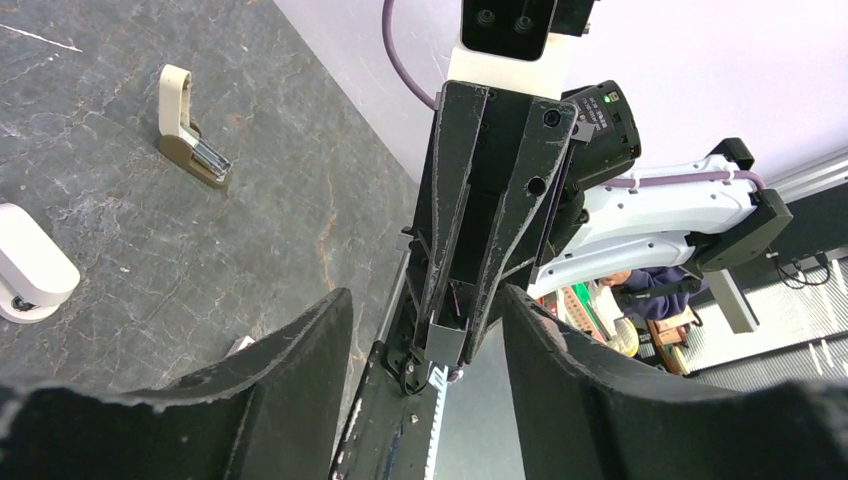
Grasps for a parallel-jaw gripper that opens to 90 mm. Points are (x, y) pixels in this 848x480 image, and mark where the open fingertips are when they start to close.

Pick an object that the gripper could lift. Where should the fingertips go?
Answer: [[124, 64], [217, 133]]

